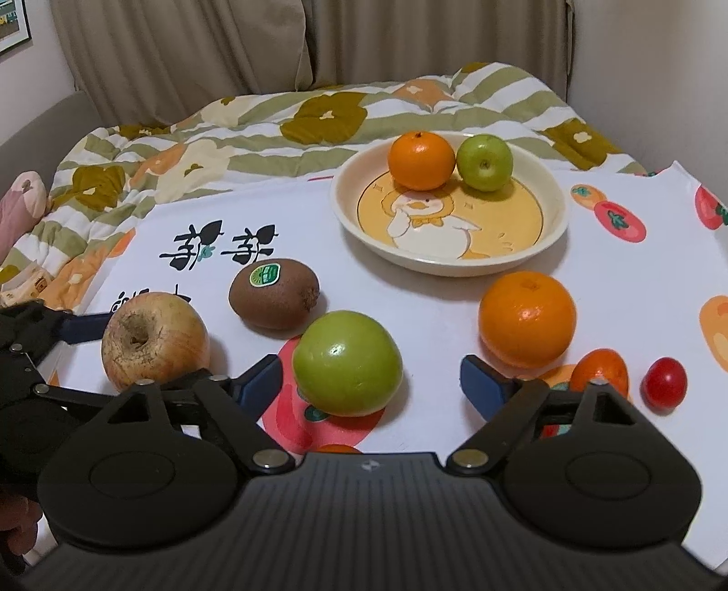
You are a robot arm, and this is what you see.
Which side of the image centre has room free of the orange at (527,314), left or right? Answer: Left
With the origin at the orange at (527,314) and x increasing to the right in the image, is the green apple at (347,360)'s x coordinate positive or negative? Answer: Negative
